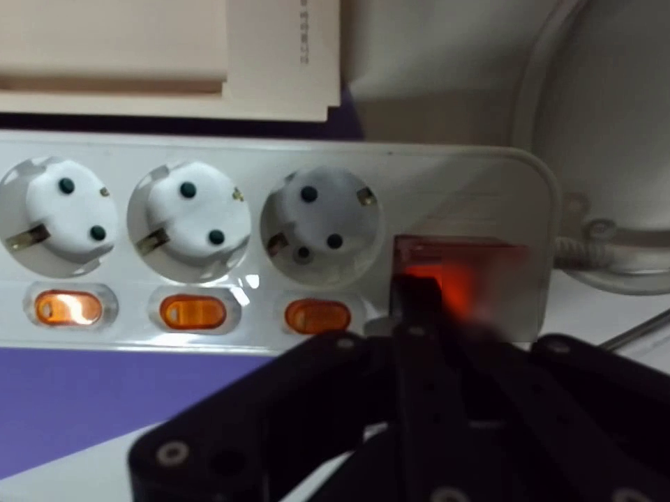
Input: depth from camera for the main adapter switch located at (x=456, y=284)
Tell me briefly.
Output: Close to 6.6 inches.
Input: Could you estimate how far pixel (x=68, y=22) is from the camera? Tell me briefly.
Output: The camera is 7.1 inches from pixel (x=68, y=22).
Input: Is the distance from the camera to pixel (x=79, y=254) smaller than the distance from the camera to the purple sheet located at (x=50, y=412)? True or false?
Output: True
Input: Estimate the distance from the camera to pixel (x=370, y=427). Tell me briefly.
Output: 5.0 inches, roughly.
Input: What depth does the camera see pixel (x=171, y=236) at? Tell me briefly.
Output: Roughly 7.1 inches from the viewpoint.
